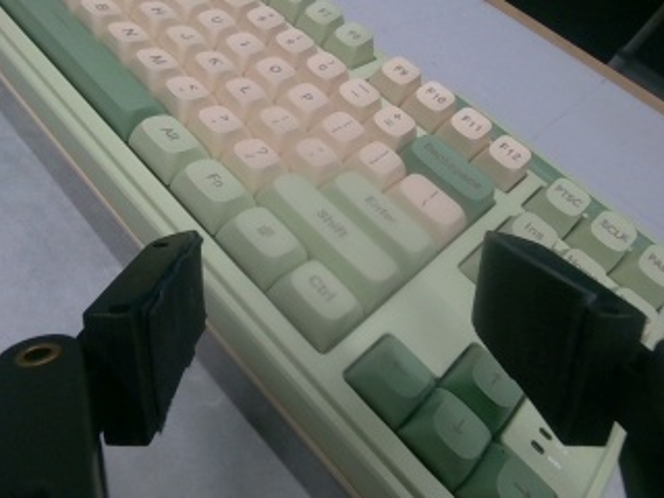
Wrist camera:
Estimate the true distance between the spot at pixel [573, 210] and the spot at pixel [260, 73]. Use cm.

They're about 12.7 cm apart.

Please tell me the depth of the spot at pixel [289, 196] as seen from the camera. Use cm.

The camera is 13.9 cm from the spot at pixel [289, 196].

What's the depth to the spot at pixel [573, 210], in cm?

Approximately 16.8 cm.

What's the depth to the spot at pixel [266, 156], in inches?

Depth: 5.8 in.

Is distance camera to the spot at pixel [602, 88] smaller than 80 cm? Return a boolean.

true

